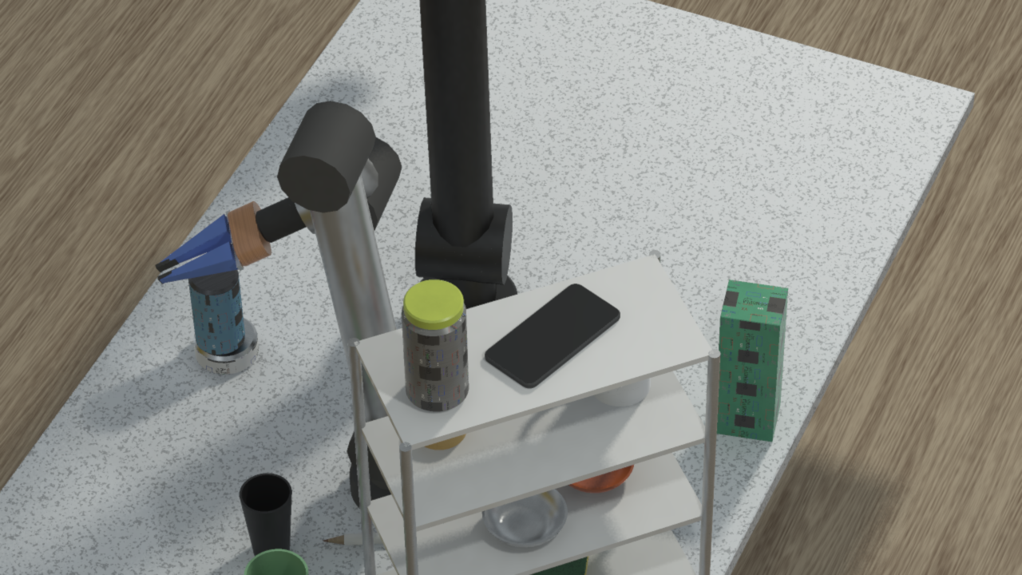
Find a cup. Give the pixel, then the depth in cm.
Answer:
(267, 511), 401.9 cm

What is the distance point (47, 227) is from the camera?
216.77 inches

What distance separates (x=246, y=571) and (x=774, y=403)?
724 mm

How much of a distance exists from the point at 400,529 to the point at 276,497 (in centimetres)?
21.4

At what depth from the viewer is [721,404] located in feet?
13.788

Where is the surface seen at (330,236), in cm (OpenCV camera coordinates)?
(-21.2, -6.0, 383.4)

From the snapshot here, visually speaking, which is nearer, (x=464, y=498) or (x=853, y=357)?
(x=464, y=498)

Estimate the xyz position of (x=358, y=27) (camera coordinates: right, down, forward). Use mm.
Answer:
(-226, -383, 4811)

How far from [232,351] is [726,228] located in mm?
714

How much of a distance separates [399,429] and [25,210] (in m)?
2.008

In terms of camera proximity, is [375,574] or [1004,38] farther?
[1004,38]

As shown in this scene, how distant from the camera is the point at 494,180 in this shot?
4582 mm

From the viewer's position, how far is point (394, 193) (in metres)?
4.566

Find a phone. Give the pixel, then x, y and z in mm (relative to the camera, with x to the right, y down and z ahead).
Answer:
(552, 335), at (47, 56, 3760)

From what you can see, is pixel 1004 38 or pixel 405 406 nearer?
pixel 405 406

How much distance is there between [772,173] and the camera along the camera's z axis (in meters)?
4.583

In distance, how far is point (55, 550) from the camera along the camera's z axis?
13.534 ft

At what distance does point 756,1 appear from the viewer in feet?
19.294

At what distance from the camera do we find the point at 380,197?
3.936 m
